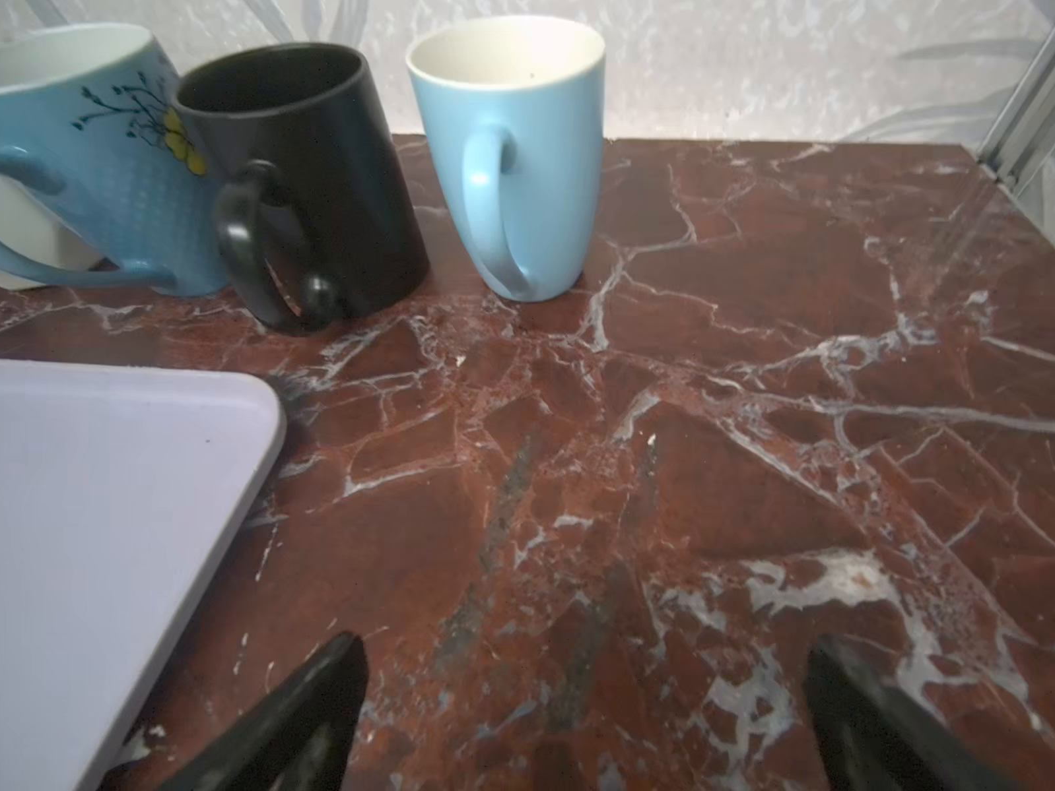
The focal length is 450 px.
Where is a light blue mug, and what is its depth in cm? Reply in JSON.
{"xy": [517, 150], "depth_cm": 17.5}
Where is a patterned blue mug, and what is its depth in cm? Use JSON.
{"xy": [99, 156], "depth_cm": 19.1}
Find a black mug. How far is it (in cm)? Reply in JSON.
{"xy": [319, 178], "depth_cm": 19.1}
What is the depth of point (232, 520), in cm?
16.2
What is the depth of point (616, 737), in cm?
13.3
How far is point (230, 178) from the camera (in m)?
0.175
